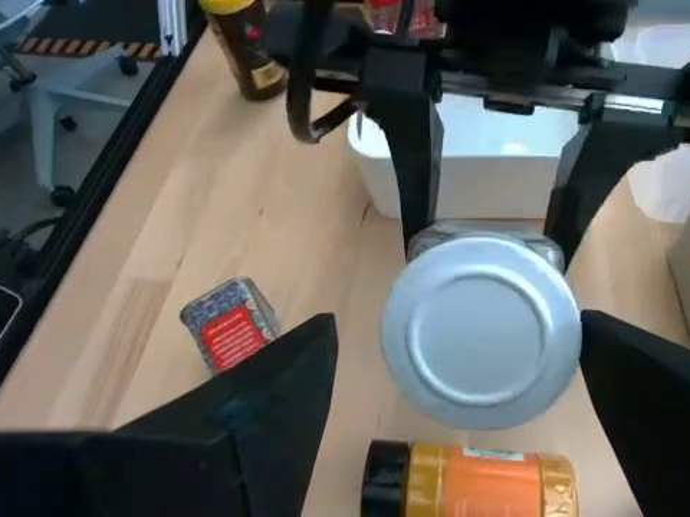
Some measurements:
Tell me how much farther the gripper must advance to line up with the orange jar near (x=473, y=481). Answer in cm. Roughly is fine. 9 cm
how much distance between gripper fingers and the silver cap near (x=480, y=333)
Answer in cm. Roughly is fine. 1 cm
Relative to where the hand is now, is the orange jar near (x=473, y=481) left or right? right
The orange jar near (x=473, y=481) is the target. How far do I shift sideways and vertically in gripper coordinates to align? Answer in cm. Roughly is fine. right by 2 cm / down by 14 cm
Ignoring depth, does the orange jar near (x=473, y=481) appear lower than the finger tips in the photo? yes
